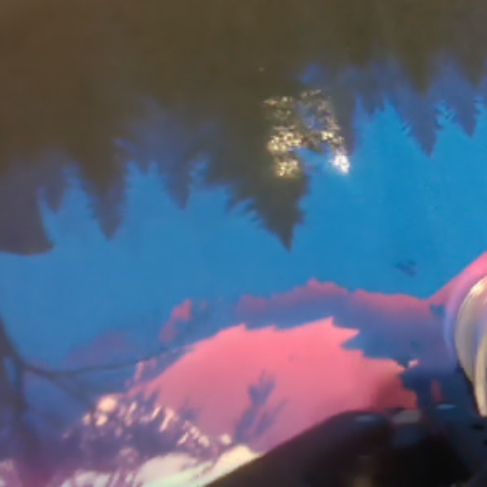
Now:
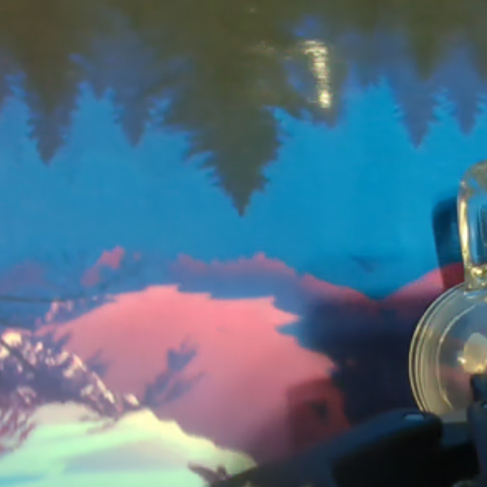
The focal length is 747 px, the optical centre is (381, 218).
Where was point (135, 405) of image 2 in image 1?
[228, 443]
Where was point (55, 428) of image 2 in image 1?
[161, 481]
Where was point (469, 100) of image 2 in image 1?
[467, 104]
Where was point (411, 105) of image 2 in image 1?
[417, 120]
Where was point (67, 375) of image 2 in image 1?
[162, 428]
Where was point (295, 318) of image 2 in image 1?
[356, 333]
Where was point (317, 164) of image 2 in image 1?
[345, 190]
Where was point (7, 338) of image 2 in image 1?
[103, 405]
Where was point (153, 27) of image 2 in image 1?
[180, 102]
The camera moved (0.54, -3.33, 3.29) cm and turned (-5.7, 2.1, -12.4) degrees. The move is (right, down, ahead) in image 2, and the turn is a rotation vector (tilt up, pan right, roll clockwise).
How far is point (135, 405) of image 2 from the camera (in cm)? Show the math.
Same point in image 1: (228, 443)
Lens distortion: small
Corrected for the turn = (228, 443) rotated by (5.7, -2.1, 12.4) degrees = (167, 326)
Parallax in y = 326 - 405 = -79 px
Pixels from centre = 326 - 218 = 108 px
Depth = (focal length · move down - pixels from centre · move ahead) / parallax = (747 · (-3.33) - 108 · 3.29) / (-79) = (-2487.51 - 355.32) / (-79) = -2842.83 / (-79) = 36.0 cm
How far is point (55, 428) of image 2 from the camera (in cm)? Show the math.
Same point in image 1: (161, 481)
Lens distortion: small
Corrected for the turn = (161, 481) rotated by (5.7, -2.1, 12.4) degrees = (94, 348)
Parallax in y = 348 - 428 = -80 px
Pixels from centre = 348 - 218 = 130 px
Depth = (focal length · move down - pixels from centre · move ahead) / parallax = (747 · (-3.33) - 130 · 3.29) / (-80) = (-2487.51 - 427.7) / (-80) = -2915.21 / (-80) = 36.4 cm
